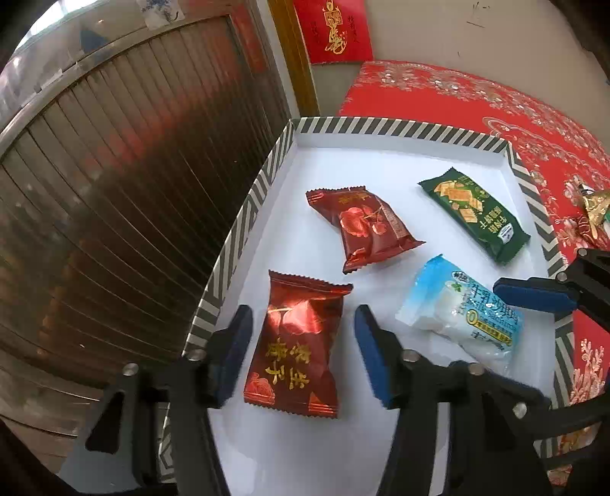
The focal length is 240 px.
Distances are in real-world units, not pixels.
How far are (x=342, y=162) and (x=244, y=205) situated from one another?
10.7 cm

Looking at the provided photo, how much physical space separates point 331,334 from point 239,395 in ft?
0.229

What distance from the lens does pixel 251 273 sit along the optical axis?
0.160m

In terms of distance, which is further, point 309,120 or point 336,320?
point 309,120

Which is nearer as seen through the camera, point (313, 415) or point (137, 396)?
point (137, 396)

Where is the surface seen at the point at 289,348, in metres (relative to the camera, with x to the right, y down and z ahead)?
(-0.006, 0.047, 0.107)

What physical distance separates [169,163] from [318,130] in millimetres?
220

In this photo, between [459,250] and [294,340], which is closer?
[294,340]

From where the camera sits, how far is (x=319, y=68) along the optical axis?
50.6 centimetres

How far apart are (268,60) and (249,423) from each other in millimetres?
641

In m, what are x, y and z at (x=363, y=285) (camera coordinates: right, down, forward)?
(0.038, 0.021, 0.141)

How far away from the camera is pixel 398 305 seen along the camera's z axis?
0.130m

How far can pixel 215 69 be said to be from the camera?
11.65 inches

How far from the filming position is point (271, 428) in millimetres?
105

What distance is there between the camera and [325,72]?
1.689 ft

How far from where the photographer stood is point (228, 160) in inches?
15.77

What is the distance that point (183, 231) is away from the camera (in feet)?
1.091
